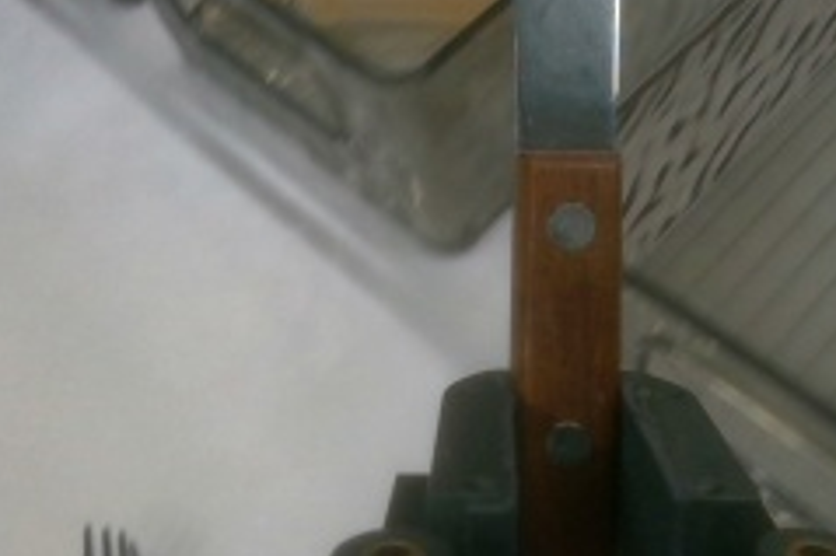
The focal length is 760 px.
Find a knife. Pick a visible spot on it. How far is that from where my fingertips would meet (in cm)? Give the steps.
Where the fingertips would meet: pixel (555, 439), depth ≈ 11.2 cm
Knife: pixel (564, 215), depth ≈ 8.9 cm
Ahead = object depth - fingertip depth = 8.9 - 11.2 = -2.3 cm
Right of the fingertips ≈ -0.1 cm
Down from the fingertips ≈ -2.8 cm
Distance = √(ahead² + right² + down²) = √((-2.3)² + (-0.1)² + (-2.8)²) = 3.6 cm
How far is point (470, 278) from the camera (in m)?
0.240
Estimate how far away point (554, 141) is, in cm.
9.0
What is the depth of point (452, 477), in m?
0.077
